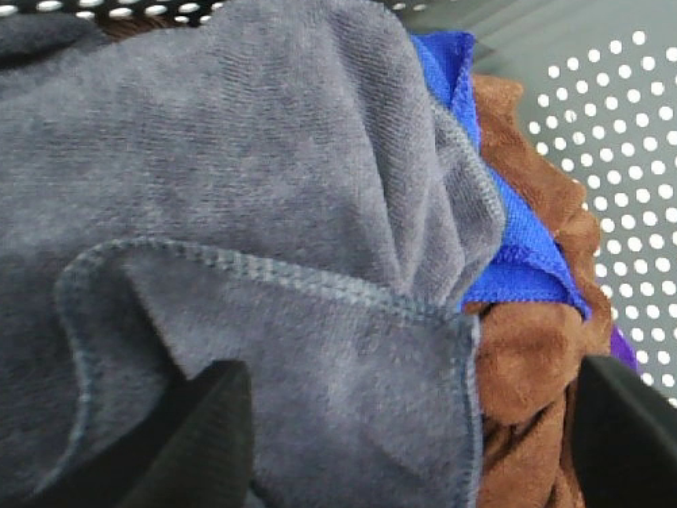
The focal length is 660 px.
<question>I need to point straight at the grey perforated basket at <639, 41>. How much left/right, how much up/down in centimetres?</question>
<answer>right 9.1 cm, up 4.9 cm</answer>
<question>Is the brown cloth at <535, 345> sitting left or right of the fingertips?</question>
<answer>right</answer>
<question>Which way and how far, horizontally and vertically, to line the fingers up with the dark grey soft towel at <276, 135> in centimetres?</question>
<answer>left 3.4 cm, up 3.4 cm</answer>
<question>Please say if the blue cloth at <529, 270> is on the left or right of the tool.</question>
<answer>right</answer>
